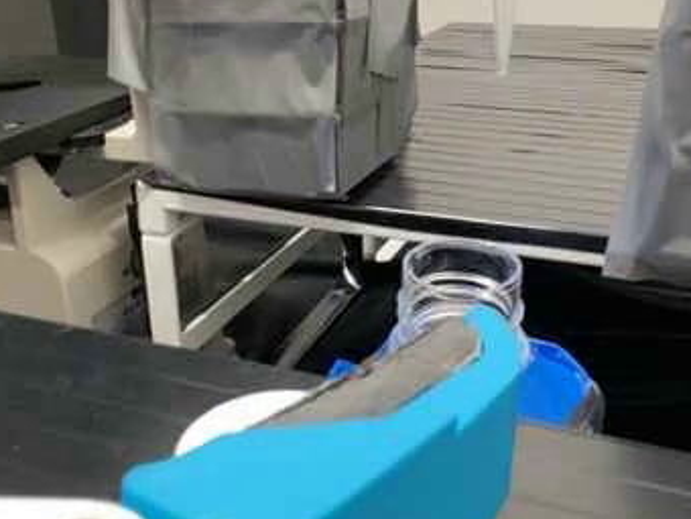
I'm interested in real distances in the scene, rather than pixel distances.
Input: How far would I have to move to get from the spot at column 318, row 324 to the spot at column 116, row 420 in a straight line? No need to be exact. Say it as you would aloud.
Output: Three hundred seventy-six millimetres.
Input: Estimate the distance that separates the spot at column 397, row 196 and the spot at column 521, row 92. No need to be exact. Say it as you would aloud.
Output: Two hundred fifteen millimetres.
Input: Verify: the spot at column 525, row 458 has smaller depth from the camera than the spot at column 521, row 92. True or false?
Output: True.
Input: is the spot at column 665, row 125 further away than 170 millimetres from cam
True or false?
Output: True.
Input: Tell me the distance from the camera to the spot at column 116, row 420. No need to be exact. Say it as you would aloud.
Output: Two hundred thirty-two millimetres.
